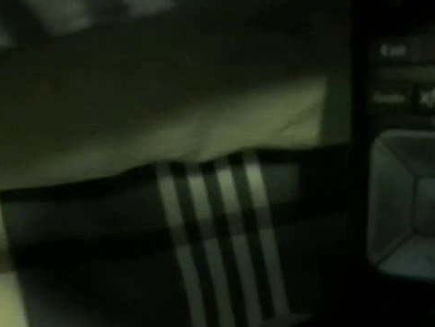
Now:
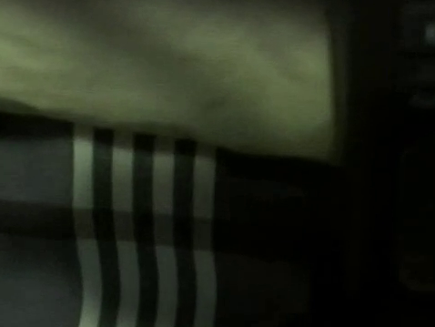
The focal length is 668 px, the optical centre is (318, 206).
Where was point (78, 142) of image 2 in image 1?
[161, 180]
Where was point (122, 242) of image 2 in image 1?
[207, 242]
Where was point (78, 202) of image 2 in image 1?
[171, 221]
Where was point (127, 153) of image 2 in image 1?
[198, 178]
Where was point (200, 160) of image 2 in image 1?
[250, 167]
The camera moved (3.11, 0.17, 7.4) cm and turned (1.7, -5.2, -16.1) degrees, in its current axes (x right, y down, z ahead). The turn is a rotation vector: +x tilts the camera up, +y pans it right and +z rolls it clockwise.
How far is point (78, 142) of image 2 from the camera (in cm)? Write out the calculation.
In image 1: (161, 180)
Lens distortion: small
Without the rotation = (161, 180) rotated by (-1.7, 5.2, 16.1) degrees = (234, 166)
Disparity in x = 234 - 78 = 156 px
Pixels from centre = 234 - 318 = -84 px
Depth = (focal length * move right - pixels from centre * move ahead) / disparity = (668 * 3.11 - (-84) * 7.4) / 156 = (2077.48 - (-621.6)) / 156 = 2699.08 / 156 = 17.3 cm
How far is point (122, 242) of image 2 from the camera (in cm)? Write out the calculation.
In image 1: (207, 242)
Lens distortion: small
Without the rotation = (207, 242) rotated by (-1.7, 5.2, 16.1) degrees = (259, 238)
Disparity in x = 259 - 122 = 137 px
Pixels from centre = 259 - 318 = -59 px
Depth = (focal length * move right - pixels from centre * move ahead) / disparity = (668 * 3.11 - (-59) * 7.4) / 137 = (2077.48 - (-436.6)) / 137 = 2514.08 / 137 = 18.4 cm
